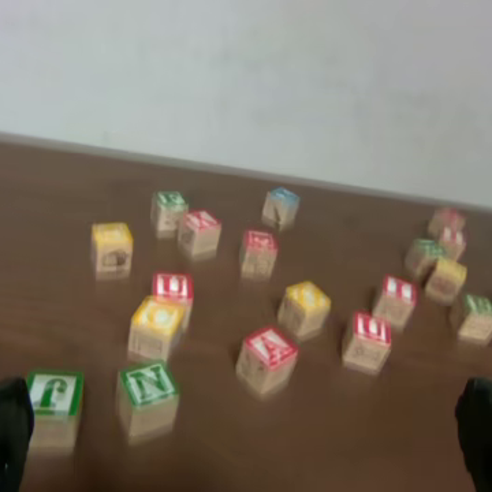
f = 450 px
Input: Taking leftward in the camera view as positive, is the sideways position of the green-edged block @ column 53, row 384 minus that of the gripper negative or positive?
Output: positive
Input: Should a person facing the camera turn left to look at the green-edged block @ column 53, row 384?
Output: no
Input: If both were the same real size, which would look smaller in the photo: the yellow-faced cube @ column 111, row 234 or the green-edged block @ column 53, row 384?
Output: the yellow-faced cube
